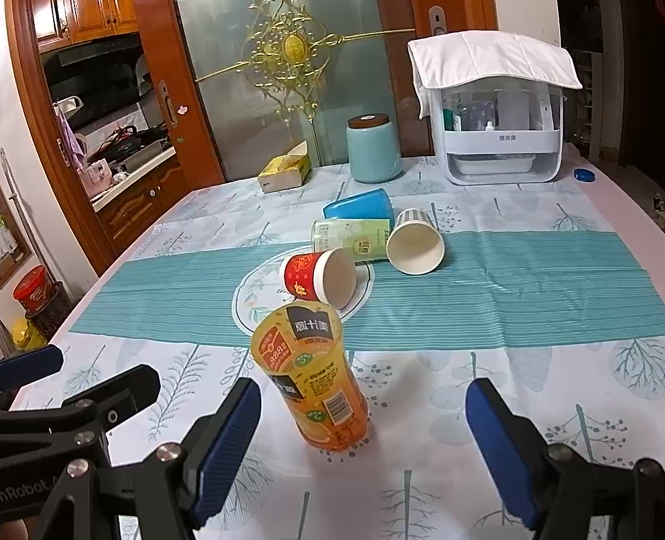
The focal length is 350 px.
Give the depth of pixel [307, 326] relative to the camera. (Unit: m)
0.254 m

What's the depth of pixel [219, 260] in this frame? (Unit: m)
0.584 m

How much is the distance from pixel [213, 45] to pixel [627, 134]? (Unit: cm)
332.7 cm

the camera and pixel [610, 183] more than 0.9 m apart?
no

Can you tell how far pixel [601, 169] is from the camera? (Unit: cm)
222.7 cm

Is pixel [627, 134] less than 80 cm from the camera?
no

